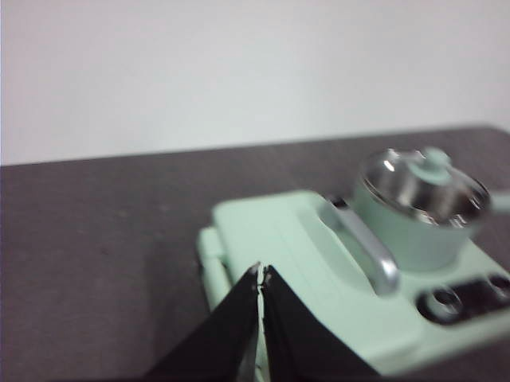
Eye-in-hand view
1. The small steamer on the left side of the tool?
no
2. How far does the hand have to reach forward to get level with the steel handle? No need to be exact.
10 inches
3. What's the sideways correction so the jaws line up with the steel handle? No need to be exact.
right by 4 inches
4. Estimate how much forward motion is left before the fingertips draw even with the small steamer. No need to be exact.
10 inches
